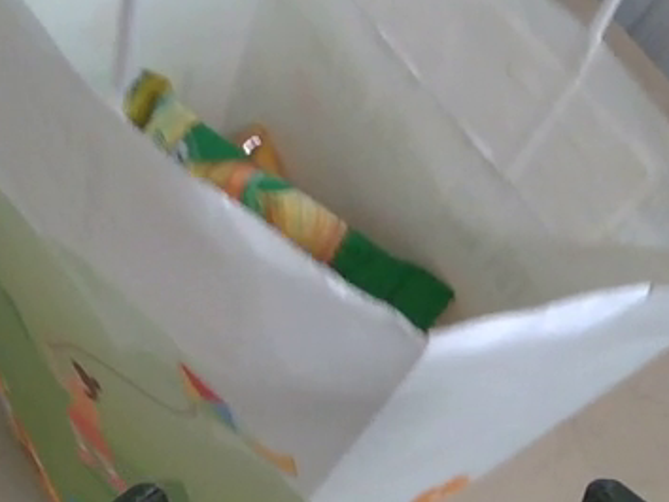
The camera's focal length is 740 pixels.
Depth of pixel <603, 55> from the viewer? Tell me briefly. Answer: From where the picture was taken, pixel <603, 55> is about 19.6 centimeters away.
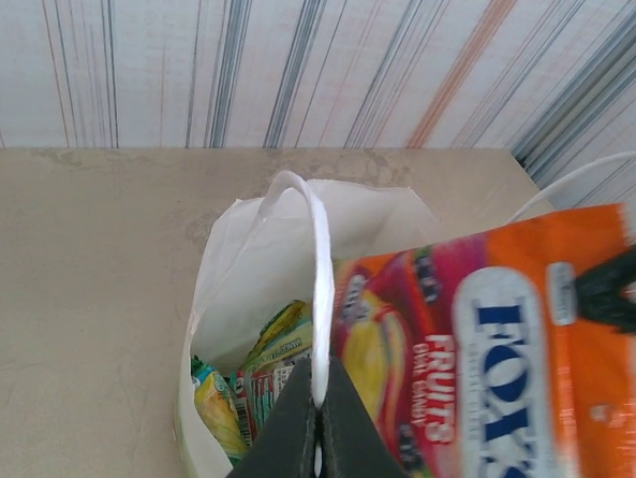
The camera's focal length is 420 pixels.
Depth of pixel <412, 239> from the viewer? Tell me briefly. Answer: From where the picture was taken, pixel <412, 239> is about 25.8 centimeters away.
